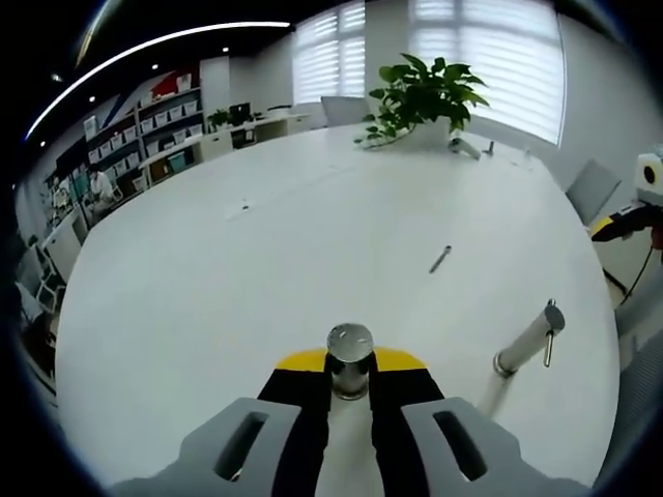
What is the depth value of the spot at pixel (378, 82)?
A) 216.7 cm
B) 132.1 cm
A)
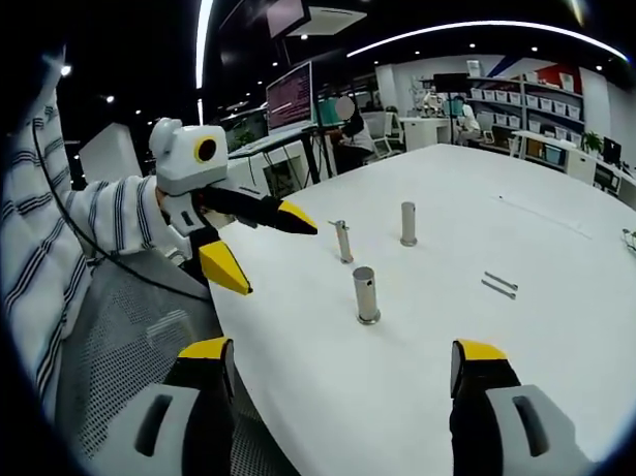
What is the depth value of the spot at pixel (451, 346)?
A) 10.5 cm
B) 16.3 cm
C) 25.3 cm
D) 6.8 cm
B)
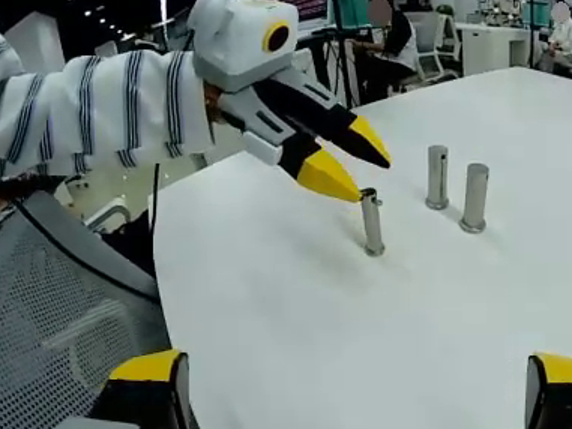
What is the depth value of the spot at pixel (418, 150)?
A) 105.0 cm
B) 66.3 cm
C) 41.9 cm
C)
